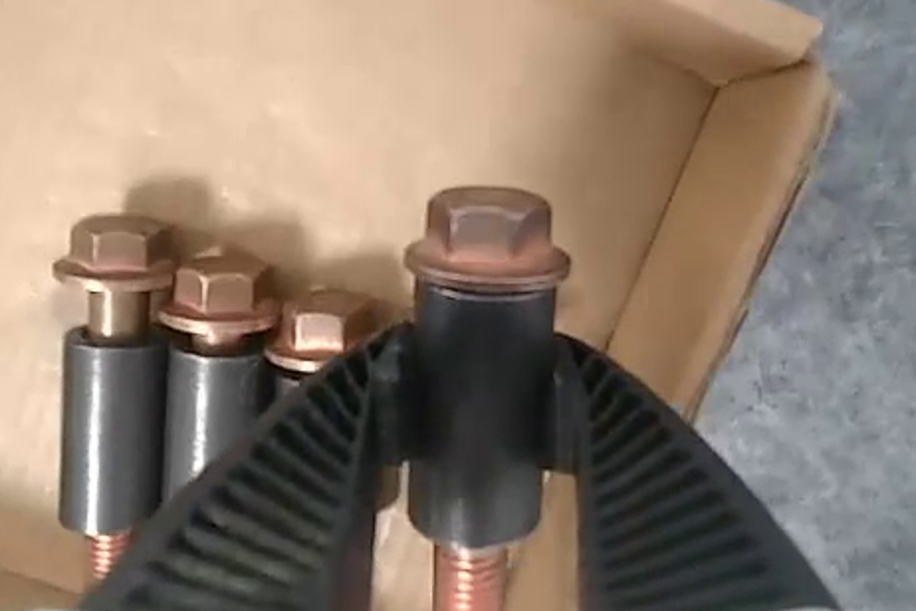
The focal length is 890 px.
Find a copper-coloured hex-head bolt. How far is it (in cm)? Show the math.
Pixel: (225, 302)
Edge pixels: (195, 256), (238, 341)
Apparent size = √((238 − 195)² + (341 − 256)²) = 95 px
True size ≈ 1.7 cm
Depth = focal length × true size ÷ apparent size = 890 × 1.7 ÷ 95 = 15.9 cm
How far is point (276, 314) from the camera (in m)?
0.160
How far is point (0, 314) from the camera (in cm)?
17.1
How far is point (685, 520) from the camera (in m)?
0.092
